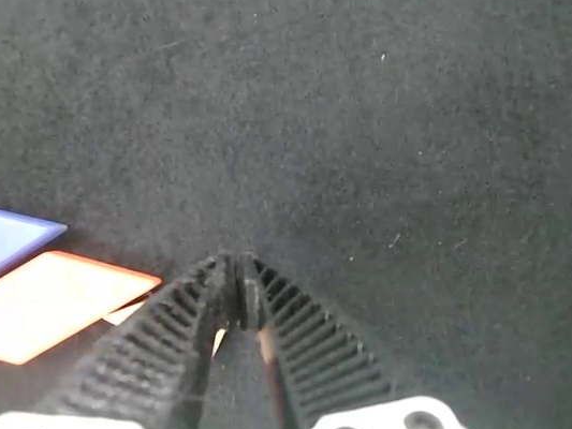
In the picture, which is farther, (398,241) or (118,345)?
(398,241)

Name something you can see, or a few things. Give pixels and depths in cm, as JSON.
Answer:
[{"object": "black cloth", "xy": [365, 82], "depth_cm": 15.0}]

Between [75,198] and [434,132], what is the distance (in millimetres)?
113

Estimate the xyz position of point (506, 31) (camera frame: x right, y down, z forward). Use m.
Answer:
(0.066, -0.055, 0.149)

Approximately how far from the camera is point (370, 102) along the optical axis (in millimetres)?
150

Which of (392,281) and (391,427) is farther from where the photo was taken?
(392,281)

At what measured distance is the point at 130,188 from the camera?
0.152 m

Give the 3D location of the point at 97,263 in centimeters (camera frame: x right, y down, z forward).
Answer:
(-5.8, 1.5, 14.8)

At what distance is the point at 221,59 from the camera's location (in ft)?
0.493

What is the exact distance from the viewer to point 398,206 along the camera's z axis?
0.495 ft

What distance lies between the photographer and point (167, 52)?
0.493 ft

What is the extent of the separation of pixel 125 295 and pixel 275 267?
0.046 meters

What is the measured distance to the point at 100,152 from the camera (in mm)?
152

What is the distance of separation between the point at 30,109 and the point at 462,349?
15.3cm

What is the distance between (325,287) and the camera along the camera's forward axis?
0.499 ft

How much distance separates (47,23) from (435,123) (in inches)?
4.90

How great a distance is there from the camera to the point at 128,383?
86mm

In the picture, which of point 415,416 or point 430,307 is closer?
point 415,416
